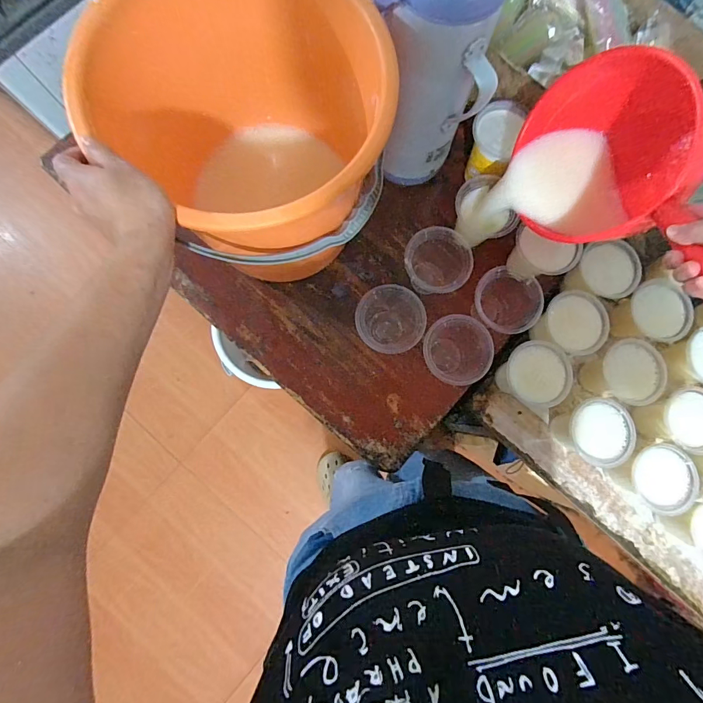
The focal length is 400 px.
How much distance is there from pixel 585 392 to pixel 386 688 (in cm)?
60.3

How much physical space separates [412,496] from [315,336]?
294mm

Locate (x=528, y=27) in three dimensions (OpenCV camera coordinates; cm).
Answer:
(25.4, -46.7, 56.3)

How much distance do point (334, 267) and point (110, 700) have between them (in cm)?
161.3

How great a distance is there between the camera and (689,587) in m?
0.624

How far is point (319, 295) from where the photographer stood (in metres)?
0.645

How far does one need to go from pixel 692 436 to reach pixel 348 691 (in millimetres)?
606

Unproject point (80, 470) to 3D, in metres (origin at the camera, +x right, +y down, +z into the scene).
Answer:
(-0.156, 0.068, 0.238)

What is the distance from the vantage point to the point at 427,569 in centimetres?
24.3

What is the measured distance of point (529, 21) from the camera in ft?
1.842

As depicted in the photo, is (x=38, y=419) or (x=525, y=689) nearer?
(x=525, y=689)

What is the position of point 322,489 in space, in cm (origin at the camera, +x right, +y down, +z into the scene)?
(-9.5, 44.9, 133.2)

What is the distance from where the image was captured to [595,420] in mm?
564

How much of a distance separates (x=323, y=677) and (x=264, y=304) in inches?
20.27

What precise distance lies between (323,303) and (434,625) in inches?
19.22

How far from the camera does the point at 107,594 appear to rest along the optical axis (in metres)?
1.371

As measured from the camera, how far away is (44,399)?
0.240 metres

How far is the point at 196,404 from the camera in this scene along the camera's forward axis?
1402 millimetres

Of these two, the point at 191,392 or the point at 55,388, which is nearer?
the point at 55,388

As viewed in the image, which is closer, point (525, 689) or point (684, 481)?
point (525, 689)

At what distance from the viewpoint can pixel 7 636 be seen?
0.594 feet

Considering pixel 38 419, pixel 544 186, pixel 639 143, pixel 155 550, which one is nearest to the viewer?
pixel 38 419

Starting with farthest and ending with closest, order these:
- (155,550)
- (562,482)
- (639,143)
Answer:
(155,550) → (562,482) → (639,143)
